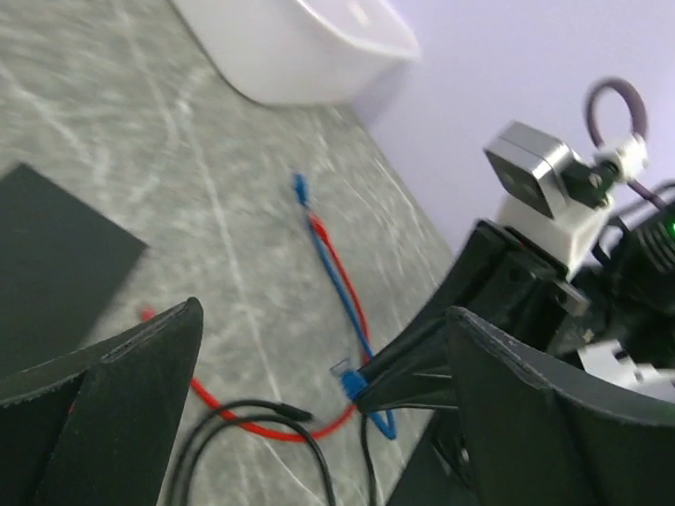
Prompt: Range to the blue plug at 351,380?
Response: I'd say 25.1cm.

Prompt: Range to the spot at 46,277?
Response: I'd say 27.2cm.

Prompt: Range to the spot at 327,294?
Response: I'd say 48.6cm.

